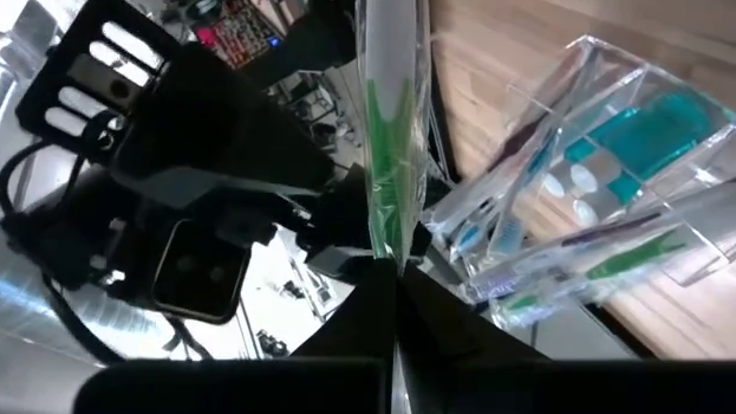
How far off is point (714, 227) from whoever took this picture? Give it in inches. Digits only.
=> 9.2
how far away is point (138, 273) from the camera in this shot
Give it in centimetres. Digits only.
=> 18.7
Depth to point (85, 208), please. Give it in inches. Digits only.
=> 8.3
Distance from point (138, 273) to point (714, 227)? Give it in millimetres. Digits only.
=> 330
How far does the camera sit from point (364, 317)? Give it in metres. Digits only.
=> 0.068
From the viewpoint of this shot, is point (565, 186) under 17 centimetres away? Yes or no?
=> No
